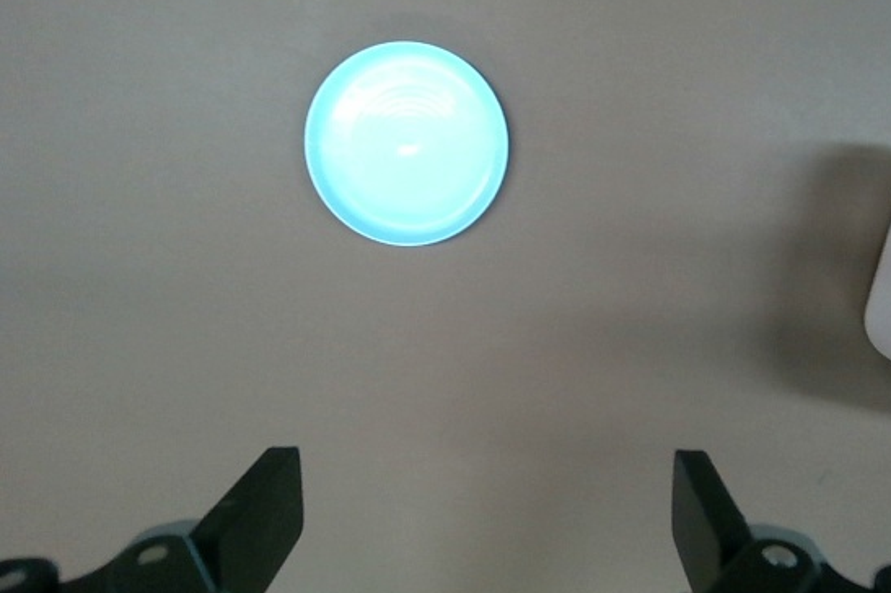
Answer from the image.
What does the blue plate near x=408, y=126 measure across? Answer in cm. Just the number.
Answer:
18.4
